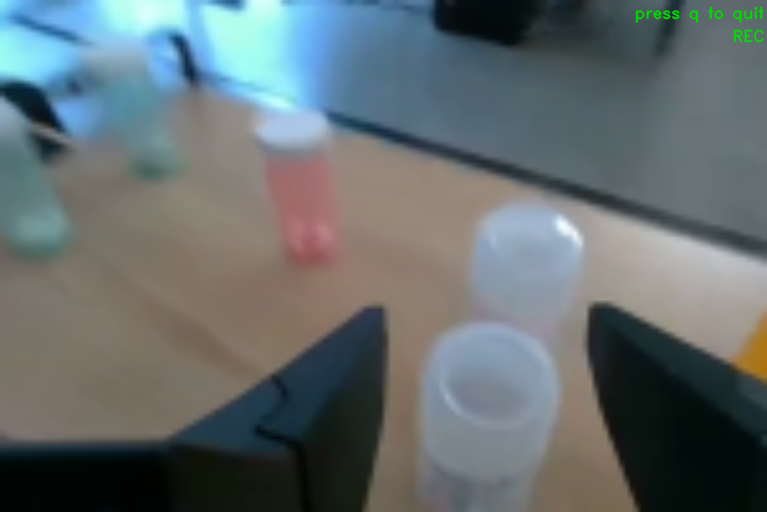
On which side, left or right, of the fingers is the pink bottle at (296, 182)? left
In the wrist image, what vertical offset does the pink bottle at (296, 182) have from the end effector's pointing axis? 0.3 cm up
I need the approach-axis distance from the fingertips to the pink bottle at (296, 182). 9.8 cm
